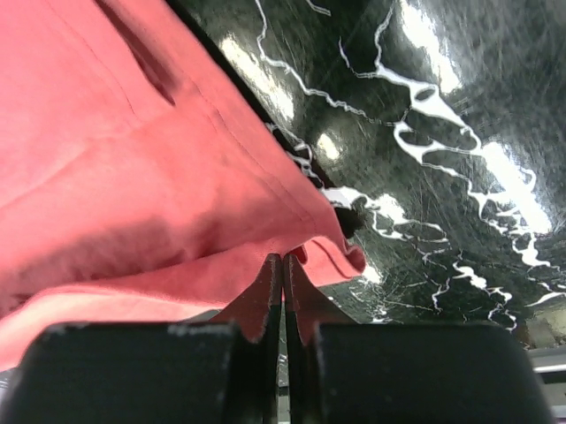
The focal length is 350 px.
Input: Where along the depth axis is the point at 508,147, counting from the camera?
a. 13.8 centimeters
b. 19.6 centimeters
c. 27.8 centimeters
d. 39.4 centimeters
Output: a. 13.8 centimeters
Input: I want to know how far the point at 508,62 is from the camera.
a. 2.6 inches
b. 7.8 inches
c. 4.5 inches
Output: c. 4.5 inches
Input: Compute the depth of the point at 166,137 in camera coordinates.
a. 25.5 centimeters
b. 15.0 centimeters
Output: b. 15.0 centimeters
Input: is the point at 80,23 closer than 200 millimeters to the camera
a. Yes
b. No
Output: a. Yes
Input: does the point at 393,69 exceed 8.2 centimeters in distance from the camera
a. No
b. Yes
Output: b. Yes
